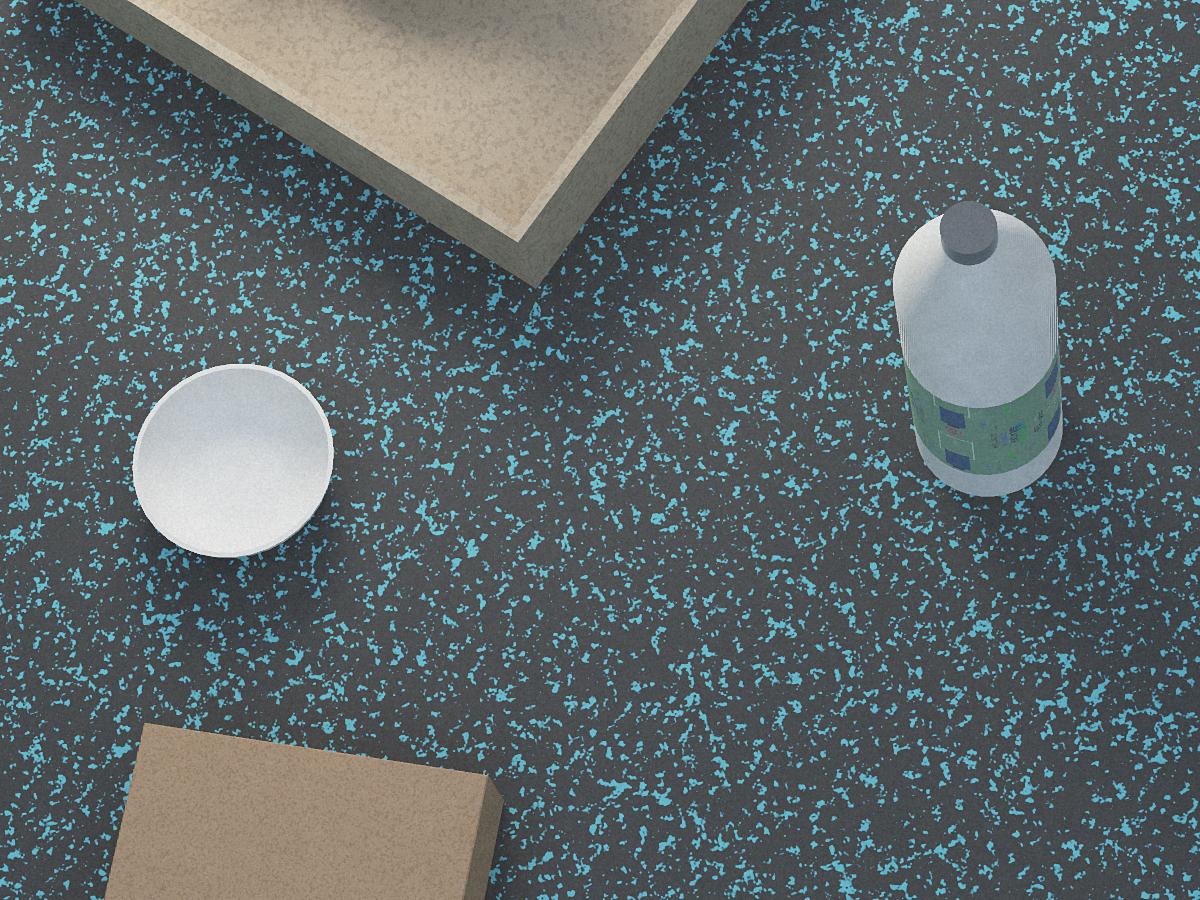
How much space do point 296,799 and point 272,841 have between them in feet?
0.091

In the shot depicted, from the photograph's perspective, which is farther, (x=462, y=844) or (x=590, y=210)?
(x=590, y=210)

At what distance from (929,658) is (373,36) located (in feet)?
1.775

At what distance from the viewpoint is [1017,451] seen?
220.9 centimetres

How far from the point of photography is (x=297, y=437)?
7.663 ft

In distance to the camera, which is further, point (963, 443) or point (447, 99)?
point (447, 99)

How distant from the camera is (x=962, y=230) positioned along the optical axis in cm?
199.8

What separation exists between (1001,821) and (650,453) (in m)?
0.310

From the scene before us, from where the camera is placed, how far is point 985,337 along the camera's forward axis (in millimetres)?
2046

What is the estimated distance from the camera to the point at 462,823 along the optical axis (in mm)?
2187

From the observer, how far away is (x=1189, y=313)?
7.533 ft

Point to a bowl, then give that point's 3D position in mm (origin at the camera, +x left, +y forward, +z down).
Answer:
(233, 460), at (224, 2340, 6)

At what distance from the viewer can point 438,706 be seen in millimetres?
2276

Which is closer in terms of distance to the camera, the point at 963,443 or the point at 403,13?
the point at 963,443

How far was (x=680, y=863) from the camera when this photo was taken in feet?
7.300

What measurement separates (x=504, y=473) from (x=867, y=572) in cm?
23.0

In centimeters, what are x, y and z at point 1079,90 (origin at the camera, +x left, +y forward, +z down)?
(-29.5, 235.3, -22.1)

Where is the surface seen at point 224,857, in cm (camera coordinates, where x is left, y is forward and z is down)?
(21.6, 219.9, 23.4)
